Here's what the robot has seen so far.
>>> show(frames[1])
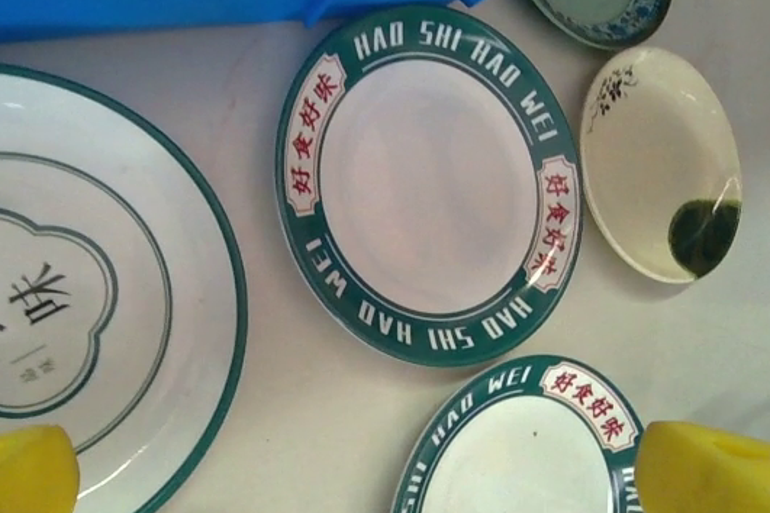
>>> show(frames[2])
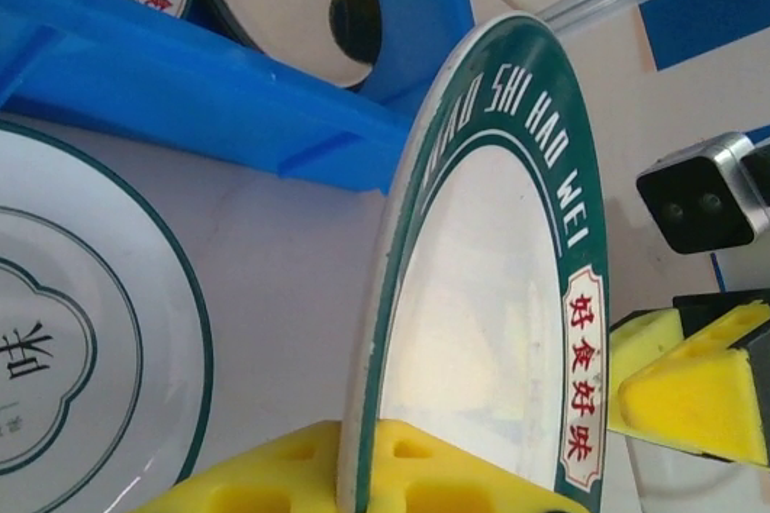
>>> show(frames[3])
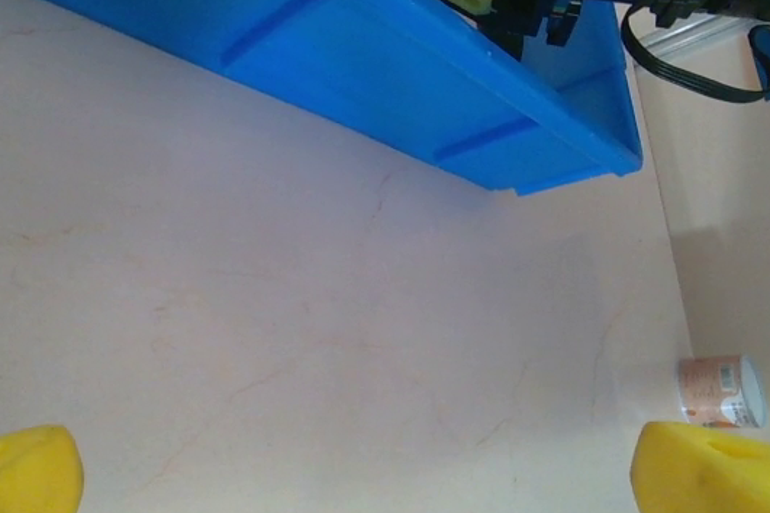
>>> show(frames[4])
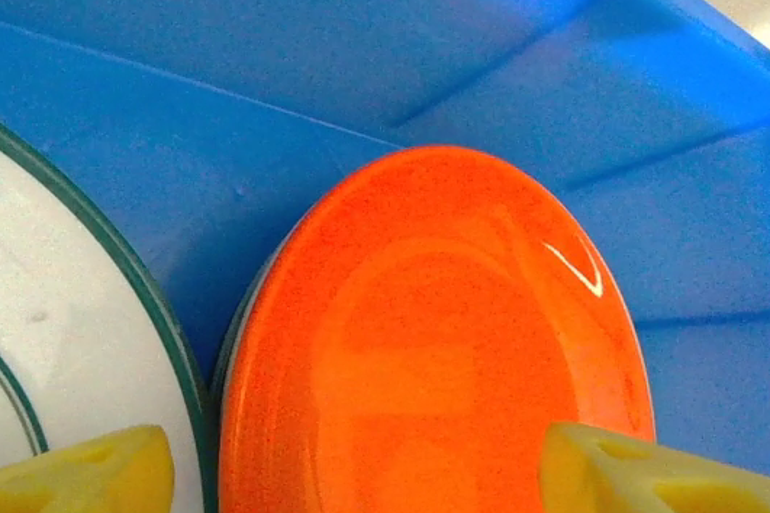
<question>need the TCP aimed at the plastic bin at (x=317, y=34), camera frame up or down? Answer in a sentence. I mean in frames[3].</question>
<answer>The gripper should go up.</answer>
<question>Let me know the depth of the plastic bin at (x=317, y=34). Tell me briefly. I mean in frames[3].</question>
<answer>219 mm or so.</answer>
